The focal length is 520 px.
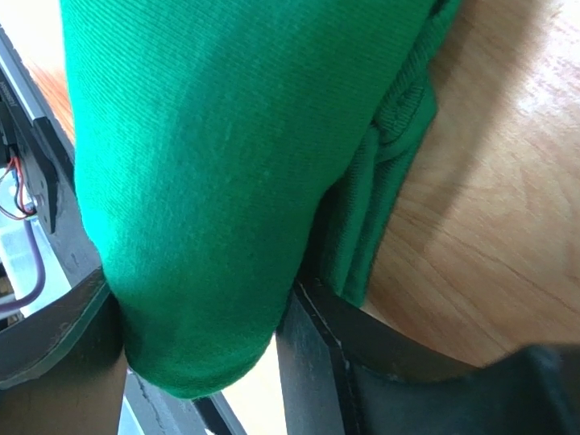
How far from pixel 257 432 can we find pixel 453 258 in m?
0.141

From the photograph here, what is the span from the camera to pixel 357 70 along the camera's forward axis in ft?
0.298

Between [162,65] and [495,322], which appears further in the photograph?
[495,322]

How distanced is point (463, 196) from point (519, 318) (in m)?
0.025

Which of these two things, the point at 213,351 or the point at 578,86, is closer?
the point at 578,86

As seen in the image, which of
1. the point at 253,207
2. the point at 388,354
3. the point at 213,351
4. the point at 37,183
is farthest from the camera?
the point at 37,183

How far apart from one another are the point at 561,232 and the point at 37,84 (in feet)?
1.095

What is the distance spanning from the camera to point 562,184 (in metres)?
0.091

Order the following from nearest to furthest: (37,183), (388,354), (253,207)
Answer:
(388,354), (253,207), (37,183)

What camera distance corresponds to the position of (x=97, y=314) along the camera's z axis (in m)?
0.097

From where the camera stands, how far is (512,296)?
10.5 cm

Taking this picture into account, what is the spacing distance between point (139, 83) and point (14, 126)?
354 mm

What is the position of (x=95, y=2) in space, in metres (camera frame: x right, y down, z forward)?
(-0.033, -0.037, 0.083)

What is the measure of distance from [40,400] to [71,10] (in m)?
0.065

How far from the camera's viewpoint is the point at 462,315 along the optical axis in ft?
0.378

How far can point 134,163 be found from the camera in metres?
0.095

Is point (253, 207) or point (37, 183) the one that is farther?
point (37, 183)

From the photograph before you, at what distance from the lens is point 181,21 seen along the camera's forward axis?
0.266 ft

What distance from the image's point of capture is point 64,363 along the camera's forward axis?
0.075 metres

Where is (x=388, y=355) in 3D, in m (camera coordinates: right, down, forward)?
(0.013, 0.019, 0.077)

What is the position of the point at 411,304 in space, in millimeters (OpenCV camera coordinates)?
(27, 20, 126)

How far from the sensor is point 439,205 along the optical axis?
111 mm
